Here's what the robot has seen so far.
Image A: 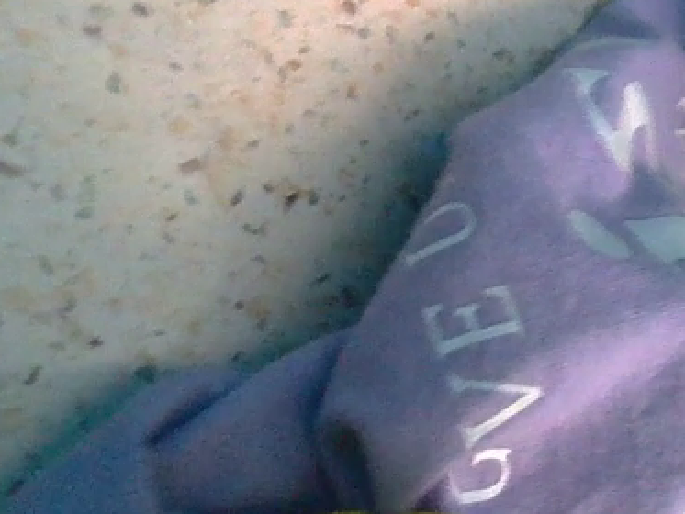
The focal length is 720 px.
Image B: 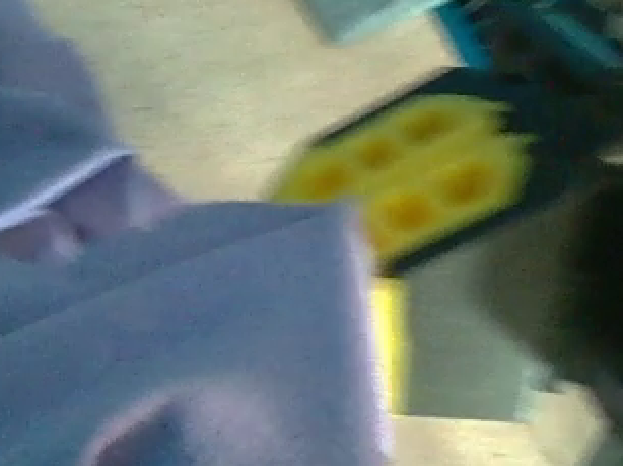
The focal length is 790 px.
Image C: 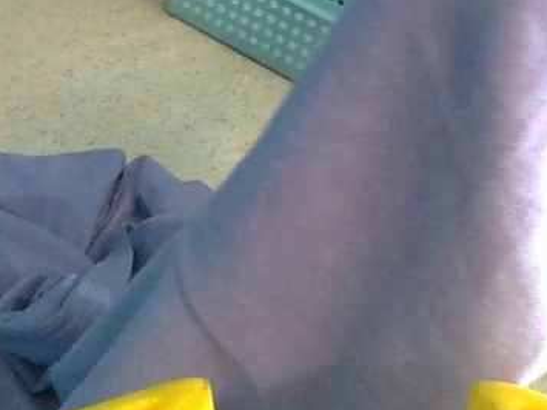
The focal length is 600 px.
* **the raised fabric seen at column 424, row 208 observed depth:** 9.5 cm.
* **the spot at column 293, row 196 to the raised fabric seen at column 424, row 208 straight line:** 2.2 cm.
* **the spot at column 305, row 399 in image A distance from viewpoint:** 9.6 cm.
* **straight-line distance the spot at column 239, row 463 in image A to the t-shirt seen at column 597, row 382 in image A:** 4.8 cm.
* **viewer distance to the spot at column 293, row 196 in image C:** 10.2 cm.
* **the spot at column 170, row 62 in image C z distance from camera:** 59.2 cm.
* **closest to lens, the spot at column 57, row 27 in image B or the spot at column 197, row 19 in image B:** The spot at column 57, row 27 in image B.
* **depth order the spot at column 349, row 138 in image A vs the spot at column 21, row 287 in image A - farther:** The spot at column 349, row 138 in image A.
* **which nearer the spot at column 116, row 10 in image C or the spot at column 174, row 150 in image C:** The spot at column 174, row 150 in image C.
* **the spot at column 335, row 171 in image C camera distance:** 10.0 cm.
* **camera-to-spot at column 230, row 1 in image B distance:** 50.1 cm.
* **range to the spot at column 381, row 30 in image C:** 9.2 cm.
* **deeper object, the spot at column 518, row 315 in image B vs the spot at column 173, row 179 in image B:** The spot at column 173, row 179 in image B.
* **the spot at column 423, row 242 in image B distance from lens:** 13.7 cm.
